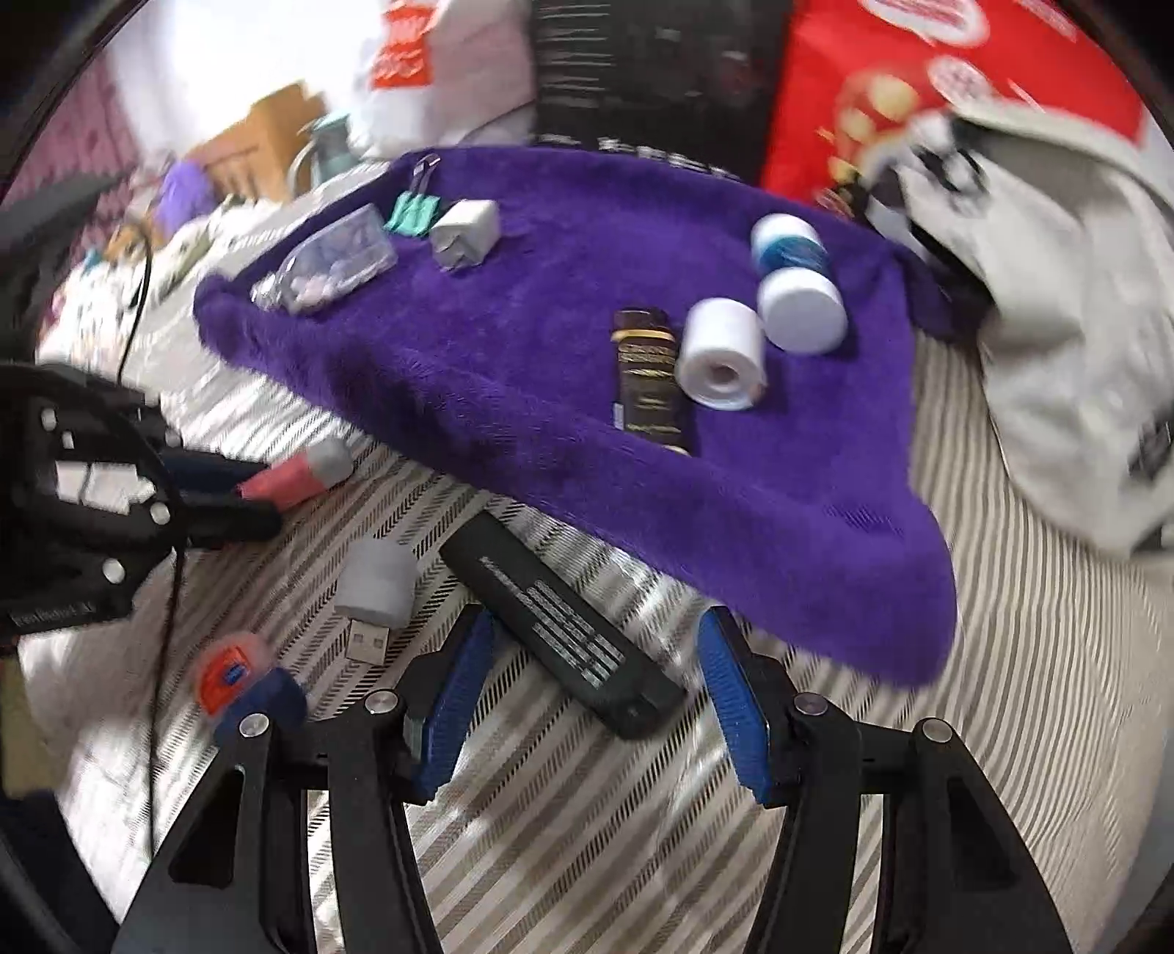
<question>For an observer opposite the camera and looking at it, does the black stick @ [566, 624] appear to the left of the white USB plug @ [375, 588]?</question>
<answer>yes</answer>
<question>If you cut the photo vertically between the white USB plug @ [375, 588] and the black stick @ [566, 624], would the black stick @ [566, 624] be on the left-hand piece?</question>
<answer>no</answer>
